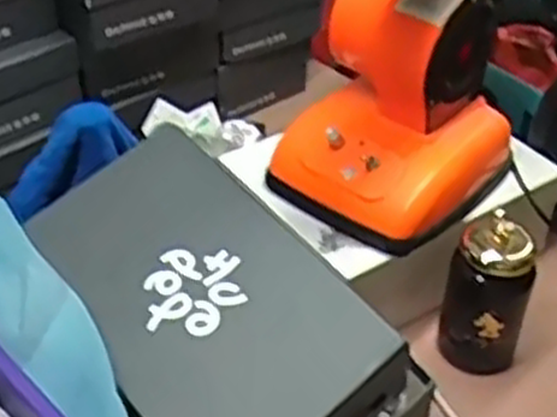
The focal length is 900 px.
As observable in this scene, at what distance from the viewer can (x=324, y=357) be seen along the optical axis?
66.6cm

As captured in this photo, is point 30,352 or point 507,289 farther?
point 507,289

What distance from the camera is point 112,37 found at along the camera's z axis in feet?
3.109

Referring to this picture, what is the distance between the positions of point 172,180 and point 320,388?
215 mm

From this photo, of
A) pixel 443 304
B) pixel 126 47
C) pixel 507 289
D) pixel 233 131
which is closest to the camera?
pixel 507 289

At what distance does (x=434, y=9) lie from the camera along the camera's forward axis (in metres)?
0.788

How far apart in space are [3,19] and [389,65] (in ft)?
1.321

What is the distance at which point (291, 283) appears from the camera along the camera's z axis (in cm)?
69.6

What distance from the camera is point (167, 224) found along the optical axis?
0.735 meters

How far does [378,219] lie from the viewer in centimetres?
82.0

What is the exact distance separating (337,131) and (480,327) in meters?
0.224

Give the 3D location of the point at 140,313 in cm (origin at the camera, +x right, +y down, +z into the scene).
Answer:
(-10.5, 7.9, 69.3)

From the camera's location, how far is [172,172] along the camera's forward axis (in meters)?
0.753

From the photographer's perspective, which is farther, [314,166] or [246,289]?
[314,166]

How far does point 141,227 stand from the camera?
73.2cm

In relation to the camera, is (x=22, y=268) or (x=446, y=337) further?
(x=446, y=337)

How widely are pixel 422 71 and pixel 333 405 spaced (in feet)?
1.026

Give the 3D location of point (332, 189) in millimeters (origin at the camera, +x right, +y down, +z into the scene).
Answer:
(51, -18, 837)

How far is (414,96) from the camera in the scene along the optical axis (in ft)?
2.677

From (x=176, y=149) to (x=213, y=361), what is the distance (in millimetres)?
192

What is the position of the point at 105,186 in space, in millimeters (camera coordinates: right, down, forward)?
(-141, -18, 744)

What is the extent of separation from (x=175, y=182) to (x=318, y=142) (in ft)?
0.559

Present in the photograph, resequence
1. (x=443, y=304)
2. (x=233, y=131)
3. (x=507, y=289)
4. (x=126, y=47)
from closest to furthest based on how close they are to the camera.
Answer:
(x=507, y=289)
(x=443, y=304)
(x=126, y=47)
(x=233, y=131)
